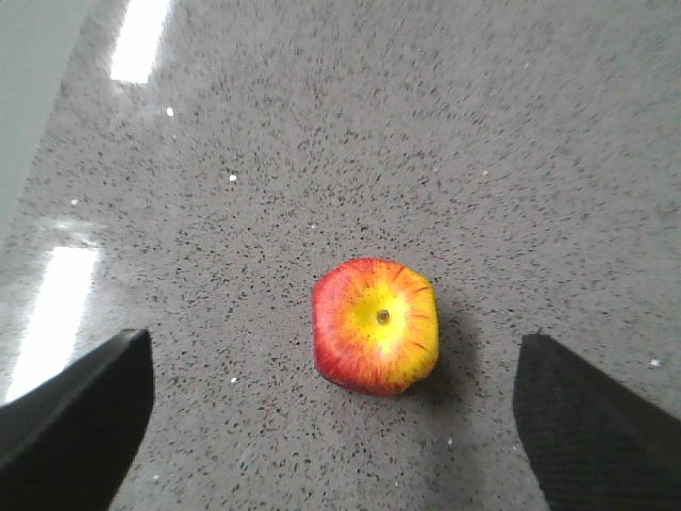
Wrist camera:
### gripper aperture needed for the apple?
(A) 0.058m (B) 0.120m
(A)

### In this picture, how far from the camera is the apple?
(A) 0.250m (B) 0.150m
(A)

